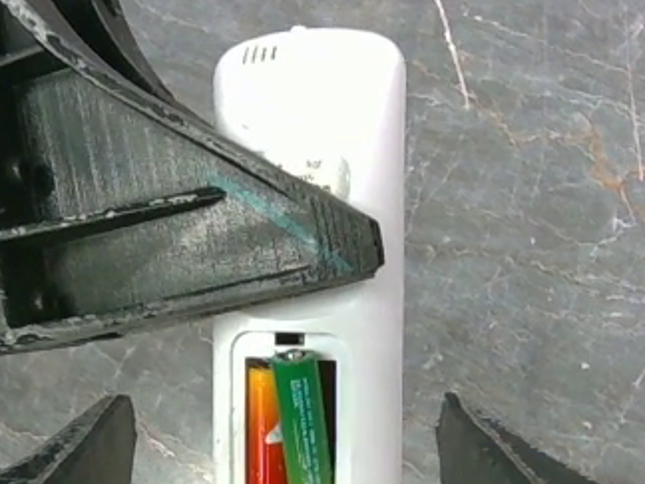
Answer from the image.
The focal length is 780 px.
The green battery at x=305, y=449 is how far from the camera? Use a full sentence. Answer: In camera coordinates, the green battery at x=305, y=449 has a depth of 16.8 cm.
Depth reading at the red-orange battery at x=263, y=469? Use a full sentence. Answer: From where the picture was taken, the red-orange battery at x=263, y=469 is about 17.1 cm away.
Compute the norm of the vector from the red-orange battery at x=263, y=469 to the remote control at x=363, y=200. Use a full sentence. Answer: From the red-orange battery at x=263, y=469 to the remote control at x=363, y=200 it is 6.4 cm.
